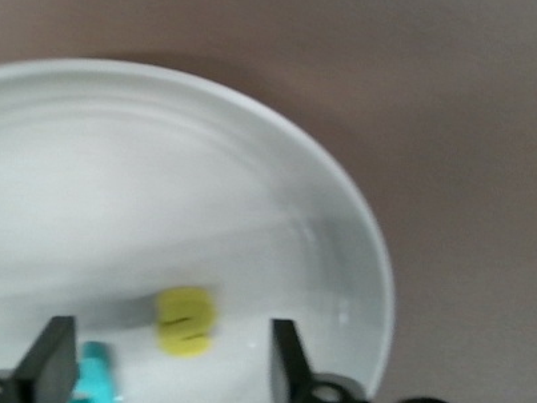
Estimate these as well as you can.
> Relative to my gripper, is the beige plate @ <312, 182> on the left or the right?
Easy: right.
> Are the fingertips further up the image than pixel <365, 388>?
Yes.
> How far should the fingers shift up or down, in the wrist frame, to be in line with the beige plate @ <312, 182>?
5.2 cm up relative to the gripper axis.
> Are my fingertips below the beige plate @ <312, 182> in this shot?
Yes.
